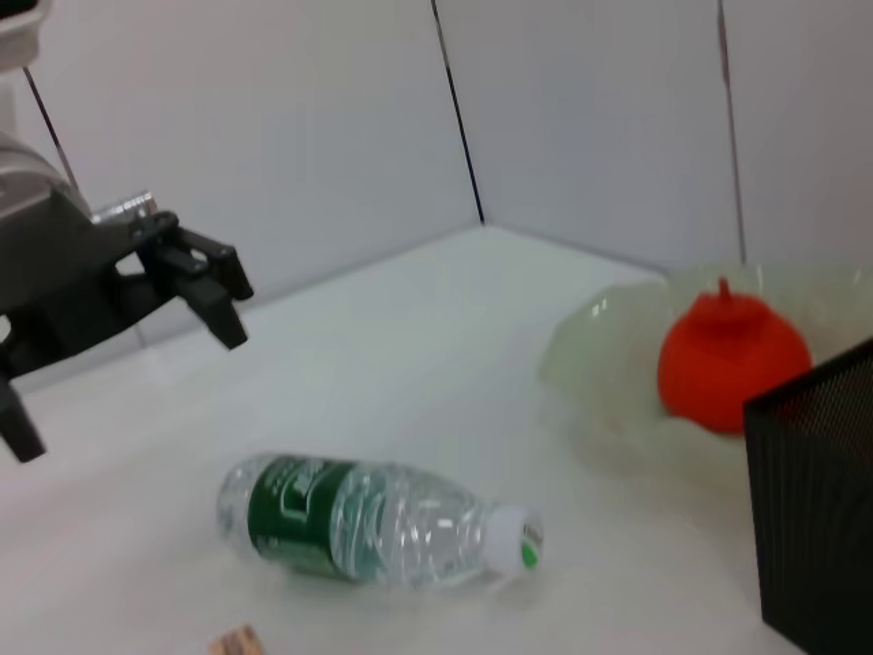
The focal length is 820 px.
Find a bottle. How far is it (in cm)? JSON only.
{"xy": [386, 524], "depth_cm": 40.4}
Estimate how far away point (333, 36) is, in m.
0.85
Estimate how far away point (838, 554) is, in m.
0.29
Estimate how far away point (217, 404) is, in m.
0.69
